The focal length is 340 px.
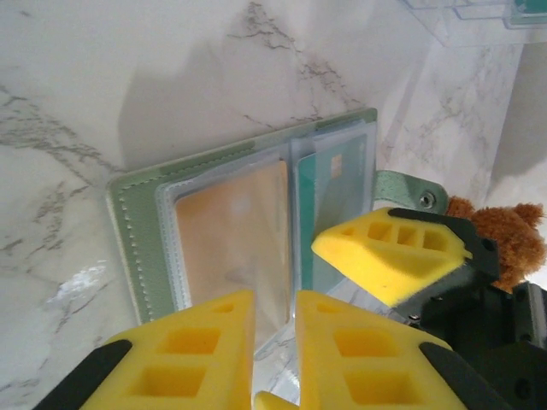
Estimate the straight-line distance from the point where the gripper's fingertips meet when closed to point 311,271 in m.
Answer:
0.082

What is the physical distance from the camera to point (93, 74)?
87 mm

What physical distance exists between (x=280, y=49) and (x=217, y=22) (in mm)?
32

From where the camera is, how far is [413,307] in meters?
0.170

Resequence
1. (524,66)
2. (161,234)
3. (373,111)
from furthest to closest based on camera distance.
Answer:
(524,66)
(373,111)
(161,234)

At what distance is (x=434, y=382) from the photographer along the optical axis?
5.2 centimetres

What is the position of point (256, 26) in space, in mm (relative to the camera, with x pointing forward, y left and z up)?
(123, 6, 65)

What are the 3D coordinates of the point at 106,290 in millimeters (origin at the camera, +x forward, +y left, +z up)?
(104, 52, -27)

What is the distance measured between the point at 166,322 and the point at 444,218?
5.25 inches

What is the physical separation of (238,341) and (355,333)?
24mm

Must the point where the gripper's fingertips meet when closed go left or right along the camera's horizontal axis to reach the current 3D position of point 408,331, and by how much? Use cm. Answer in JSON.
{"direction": "right", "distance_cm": 2.6}

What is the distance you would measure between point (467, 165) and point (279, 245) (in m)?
0.364

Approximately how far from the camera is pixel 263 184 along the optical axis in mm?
137

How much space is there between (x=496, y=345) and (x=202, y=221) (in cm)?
13.5

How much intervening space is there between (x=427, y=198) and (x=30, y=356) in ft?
0.628

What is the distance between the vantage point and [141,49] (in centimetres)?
9.4

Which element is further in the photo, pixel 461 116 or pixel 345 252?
pixel 461 116

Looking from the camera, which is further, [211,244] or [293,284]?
[293,284]

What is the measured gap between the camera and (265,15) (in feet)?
0.407

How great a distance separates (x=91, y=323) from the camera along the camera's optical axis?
0.103m

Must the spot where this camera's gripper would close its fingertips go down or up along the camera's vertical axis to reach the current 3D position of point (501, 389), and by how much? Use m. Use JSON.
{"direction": "down", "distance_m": 0.036}

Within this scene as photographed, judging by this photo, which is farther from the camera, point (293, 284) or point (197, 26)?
point (293, 284)

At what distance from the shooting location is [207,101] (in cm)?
11.5

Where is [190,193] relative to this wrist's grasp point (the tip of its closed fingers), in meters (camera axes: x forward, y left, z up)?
(0.016, 0.028, 0.033)

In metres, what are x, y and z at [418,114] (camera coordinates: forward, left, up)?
(0.257, -0.113, 0.069)

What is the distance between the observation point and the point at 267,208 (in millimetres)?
142

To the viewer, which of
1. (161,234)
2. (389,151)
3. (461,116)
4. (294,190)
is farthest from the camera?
(461,116)
